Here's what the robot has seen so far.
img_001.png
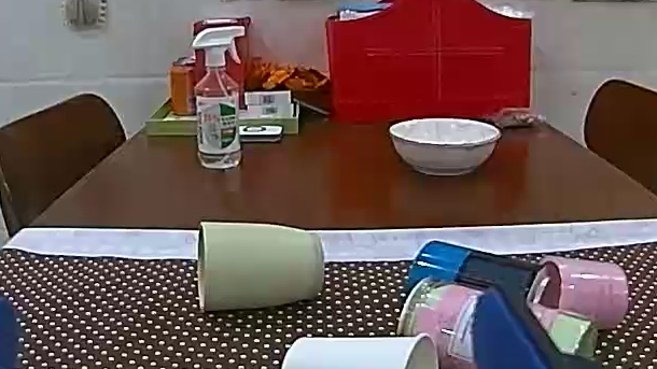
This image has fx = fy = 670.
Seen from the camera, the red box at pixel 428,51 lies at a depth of 50.3 inches.
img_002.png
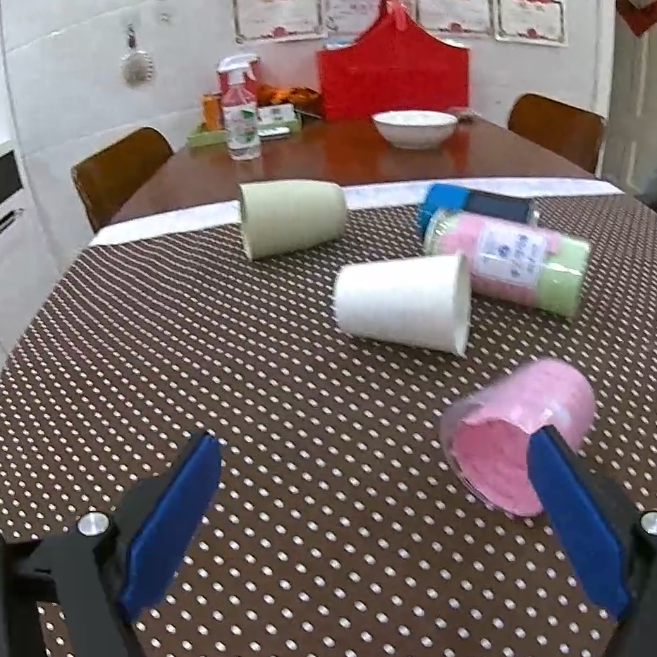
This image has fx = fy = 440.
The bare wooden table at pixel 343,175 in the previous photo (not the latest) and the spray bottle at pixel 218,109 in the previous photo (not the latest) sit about 8.5 inches from each other.
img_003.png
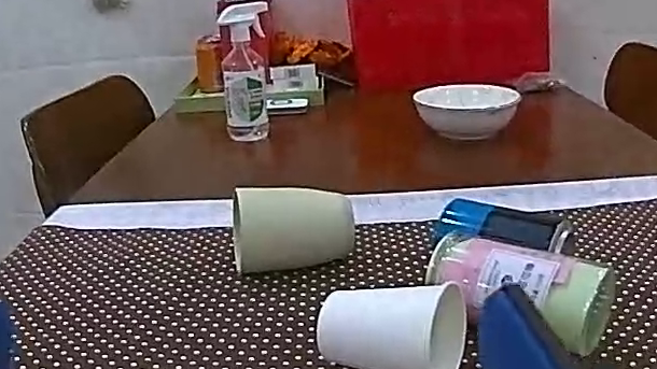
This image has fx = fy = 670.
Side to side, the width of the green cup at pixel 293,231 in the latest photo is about 3.0 inches.
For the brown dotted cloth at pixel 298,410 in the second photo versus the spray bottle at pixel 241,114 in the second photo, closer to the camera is the brown dotted cloth.
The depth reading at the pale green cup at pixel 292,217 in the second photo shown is 16.5 inches.
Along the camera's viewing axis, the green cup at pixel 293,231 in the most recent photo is 23.1 inches out.
